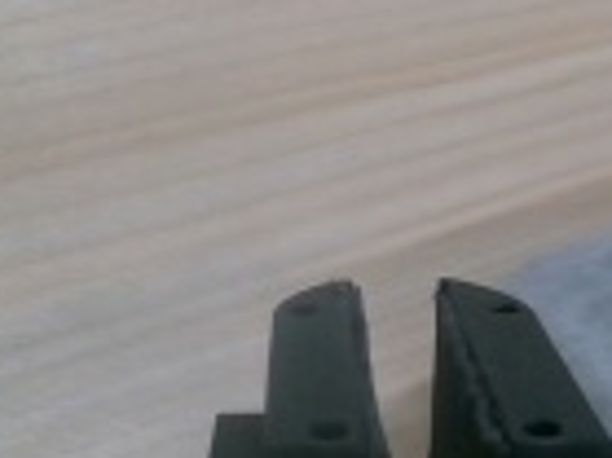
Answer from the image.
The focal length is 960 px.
Seen from the camera, the point at (398,191) lies at a depth of 159 millimeters.
The range from the camera to the point at (182,257) is 141 millimeters.
Between the point at (112,354) and the point at (530,72), the distance is 100 millimeters.
The picture puts the point at (517,191) at a depth of 168 millimeters.
The z-distance from the camera to the point at (112,354) is 129 millimeters.
The depth at the point at (561,424) is 76 millimeters.
Out of the point at (530,72) and the point at (11,266), the one further from the camera is the point at (530,72).
